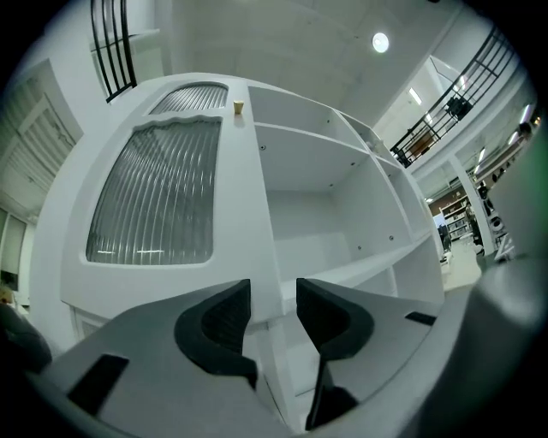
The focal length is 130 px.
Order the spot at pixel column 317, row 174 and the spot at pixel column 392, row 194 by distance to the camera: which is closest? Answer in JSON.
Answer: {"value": "spot at pixel column 392, row 194"}
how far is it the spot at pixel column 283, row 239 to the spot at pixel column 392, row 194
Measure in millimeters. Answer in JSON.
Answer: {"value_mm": 378}
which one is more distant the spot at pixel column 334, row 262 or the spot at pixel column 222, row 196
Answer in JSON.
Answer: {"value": "spot at pixel column 334, row 262"}
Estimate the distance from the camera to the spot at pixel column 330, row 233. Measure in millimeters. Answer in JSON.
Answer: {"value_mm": 490}
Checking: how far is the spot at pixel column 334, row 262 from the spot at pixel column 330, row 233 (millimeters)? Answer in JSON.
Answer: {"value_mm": 115}
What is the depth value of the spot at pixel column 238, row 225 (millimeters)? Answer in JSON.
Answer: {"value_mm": 125}
